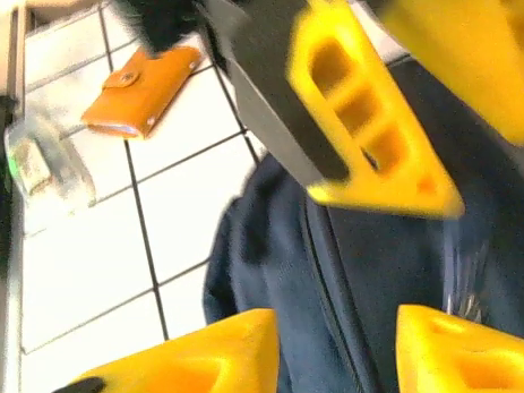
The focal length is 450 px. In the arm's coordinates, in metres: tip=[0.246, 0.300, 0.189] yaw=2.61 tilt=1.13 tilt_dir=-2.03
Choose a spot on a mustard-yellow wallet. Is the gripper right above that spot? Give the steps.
Mustard-yellow wallet: pixel (138, 92)
Where the gripper would land: below the picture
Gap right in the picture ≈ -0.201 m
Gap up in the picture ≈ 0.274 m
Picture right, in the arm's axes = (cos(yaw), sin(yaw)) = (cos(2.61), sin(2.61)) = (-0.862, 0.507)
Picture up, in the arm's axes = (-sin(yaw), cos(yaw)) = (-0.507, -0.862)
Move = gap right · picture right + gap up · picture up = -0.201 · (-0.862, 0.507) + 0.274 · (-0.507, -0.862) = (0.034, -0.338) m
Target = tip + move = (0.246, 0.300) + (0.034, -0.338) = (0.280, -0.038) m
Length of the move = √(0.034² + (-0.338)²) = 0.340 m
Lined up (within 0.02 m)? 0.340 ≥ 0.02, so no
